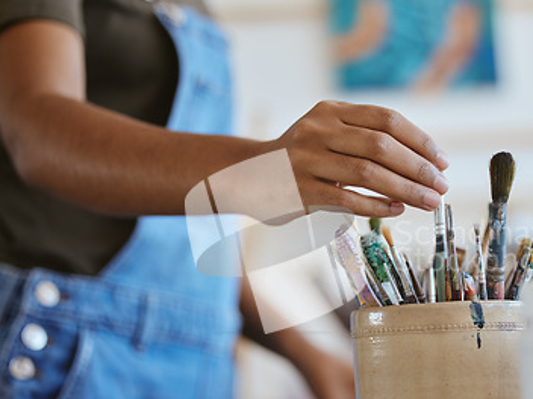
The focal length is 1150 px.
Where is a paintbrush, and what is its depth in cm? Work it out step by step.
Pixel: (498, 221)
Endpoints: (494, 298), (503, 153)
Apparent size = √((503 − 494)² + (298 − 153)²) = 145 px
Real size ≈ 13.0 cm
Depth = focal length × real size / apparent size = 1150 × 13.0 / 145 = 103.1 cm
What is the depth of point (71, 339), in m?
1.481
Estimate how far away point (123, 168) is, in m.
1.133
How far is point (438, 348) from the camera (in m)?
0.984
